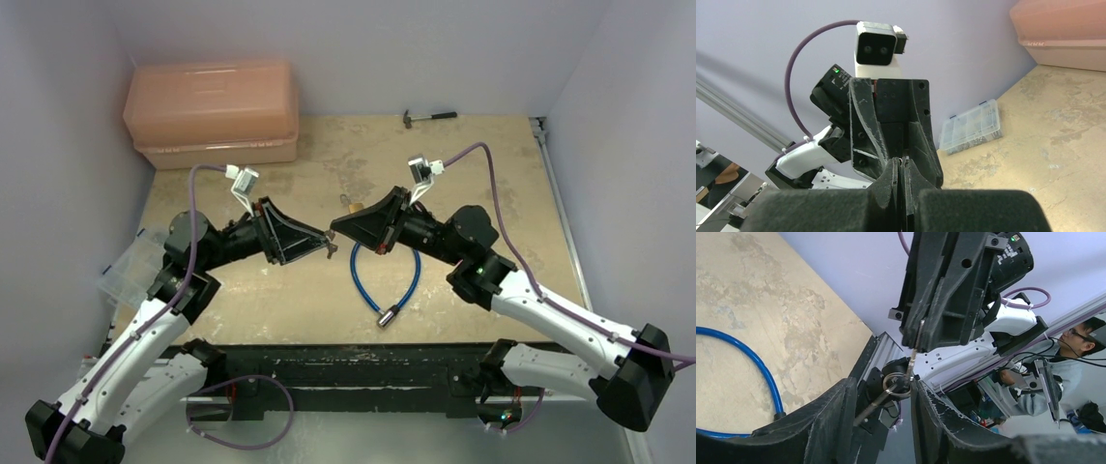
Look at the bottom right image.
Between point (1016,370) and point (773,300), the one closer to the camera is point (773,300).
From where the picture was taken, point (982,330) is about 367 millimeters away.
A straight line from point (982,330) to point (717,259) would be 547 millimeters long.
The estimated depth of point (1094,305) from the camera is 685 millimeters.
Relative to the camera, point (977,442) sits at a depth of 62 millimeters.
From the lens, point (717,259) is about 499 millimeters away.
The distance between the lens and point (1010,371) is 898 millimeters.
